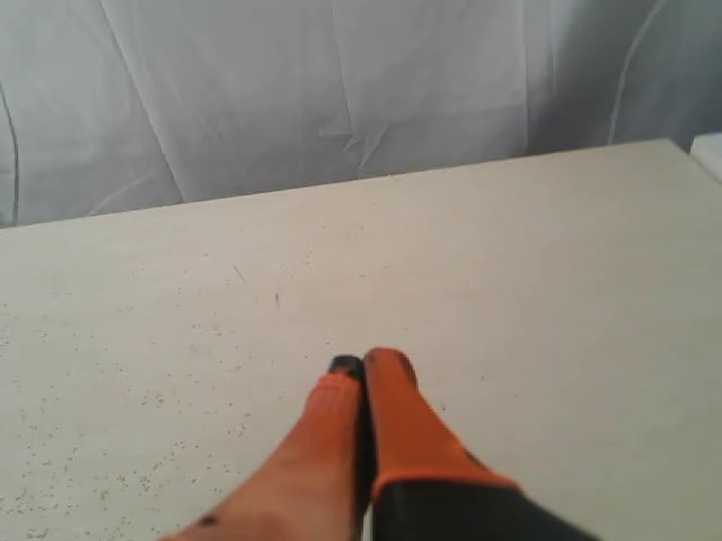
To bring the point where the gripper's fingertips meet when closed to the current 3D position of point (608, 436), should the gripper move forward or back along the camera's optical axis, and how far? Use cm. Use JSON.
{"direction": "forward", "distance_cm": 24.1}

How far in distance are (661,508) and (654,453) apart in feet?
0.117

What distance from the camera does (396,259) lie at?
52.2 cm

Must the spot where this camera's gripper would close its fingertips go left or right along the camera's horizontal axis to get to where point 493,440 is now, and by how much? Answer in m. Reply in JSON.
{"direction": "right", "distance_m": 0.087}

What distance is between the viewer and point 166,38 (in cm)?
63.3

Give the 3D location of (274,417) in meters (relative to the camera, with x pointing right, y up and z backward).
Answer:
(-0.061, -0.124, -0.404)

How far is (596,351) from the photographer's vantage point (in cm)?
41.5

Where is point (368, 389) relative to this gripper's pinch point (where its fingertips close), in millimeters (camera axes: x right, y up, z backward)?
(0, 8, 20)

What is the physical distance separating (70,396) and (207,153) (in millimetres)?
371

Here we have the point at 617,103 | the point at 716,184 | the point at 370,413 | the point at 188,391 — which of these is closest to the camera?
the point at 370,413

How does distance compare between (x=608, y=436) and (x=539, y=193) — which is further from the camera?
(x=539, y=193)

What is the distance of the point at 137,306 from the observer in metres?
0.517

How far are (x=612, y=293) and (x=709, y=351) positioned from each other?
0.079 metres

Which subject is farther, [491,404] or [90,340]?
[90,340]

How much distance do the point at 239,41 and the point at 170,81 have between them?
9.9 centimetres

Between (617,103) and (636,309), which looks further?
(617,103)

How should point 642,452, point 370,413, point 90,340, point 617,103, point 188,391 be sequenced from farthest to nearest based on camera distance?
point 617,103 > point 90,340 > point 188,391 > point 642,452 > point 370,413

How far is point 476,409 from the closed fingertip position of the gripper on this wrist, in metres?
0.291

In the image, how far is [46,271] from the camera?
22.55 inches

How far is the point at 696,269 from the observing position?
0.467m

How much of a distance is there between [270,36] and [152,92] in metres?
0.161

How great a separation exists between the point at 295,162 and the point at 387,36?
0.659 ft

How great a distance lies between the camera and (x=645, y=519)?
320mm

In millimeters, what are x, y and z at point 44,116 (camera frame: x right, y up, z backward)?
(-387, 161, -691)

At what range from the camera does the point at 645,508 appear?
0.325 m

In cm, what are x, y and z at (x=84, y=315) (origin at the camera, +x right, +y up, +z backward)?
(-25.3, -6.3, -51.6)

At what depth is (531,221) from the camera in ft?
1.775
